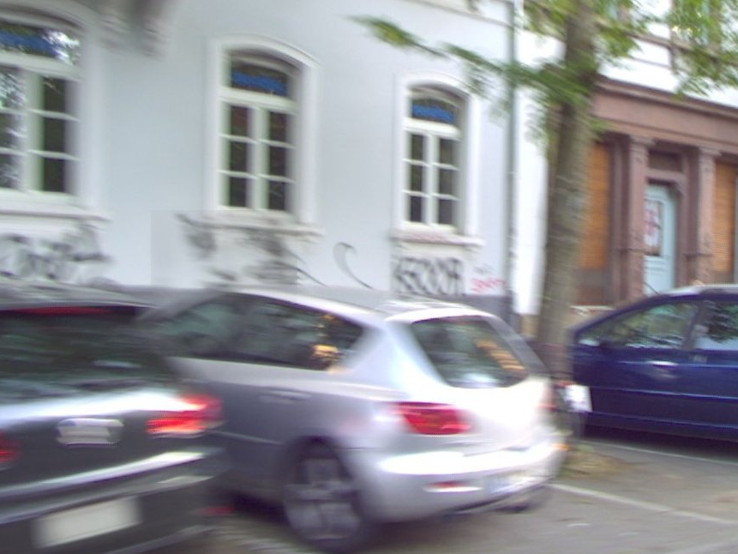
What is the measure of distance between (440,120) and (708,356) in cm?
789

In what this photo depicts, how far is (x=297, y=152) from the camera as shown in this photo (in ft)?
36.8

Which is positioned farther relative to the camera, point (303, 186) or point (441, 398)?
point (303, 186)

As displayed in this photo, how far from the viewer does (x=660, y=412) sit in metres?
7.71

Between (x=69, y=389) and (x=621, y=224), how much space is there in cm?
1194

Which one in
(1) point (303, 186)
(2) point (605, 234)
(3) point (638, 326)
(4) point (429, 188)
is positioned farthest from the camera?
(2) point (605, 234)

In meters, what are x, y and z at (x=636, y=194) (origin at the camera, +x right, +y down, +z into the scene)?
(4.55, -1.35, 14.10)

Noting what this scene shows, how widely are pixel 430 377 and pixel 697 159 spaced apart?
1210 centimetres

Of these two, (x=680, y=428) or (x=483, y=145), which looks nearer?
(x=680, y=428)

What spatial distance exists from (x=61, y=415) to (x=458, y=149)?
9498mm

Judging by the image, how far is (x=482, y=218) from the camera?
1255cm

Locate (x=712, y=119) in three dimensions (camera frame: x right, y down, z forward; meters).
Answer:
(6.31, -2.78, 15.11)

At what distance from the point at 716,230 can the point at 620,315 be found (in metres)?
8.66

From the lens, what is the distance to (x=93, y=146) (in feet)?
32.3

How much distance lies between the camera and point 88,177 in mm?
9814

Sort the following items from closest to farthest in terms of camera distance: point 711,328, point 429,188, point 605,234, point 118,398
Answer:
point 118,398
point 711,328
point 429,188
point 605,234

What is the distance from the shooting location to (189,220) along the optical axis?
10.3 meters

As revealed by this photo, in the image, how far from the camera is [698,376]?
7.49 metres

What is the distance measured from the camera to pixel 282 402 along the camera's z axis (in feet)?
16.6

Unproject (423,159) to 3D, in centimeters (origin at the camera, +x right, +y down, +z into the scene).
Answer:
(82, -164, 1231)

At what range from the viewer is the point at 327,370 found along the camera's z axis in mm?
4974

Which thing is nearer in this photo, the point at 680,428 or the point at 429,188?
the point at 680,428

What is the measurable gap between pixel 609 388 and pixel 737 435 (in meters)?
1.23
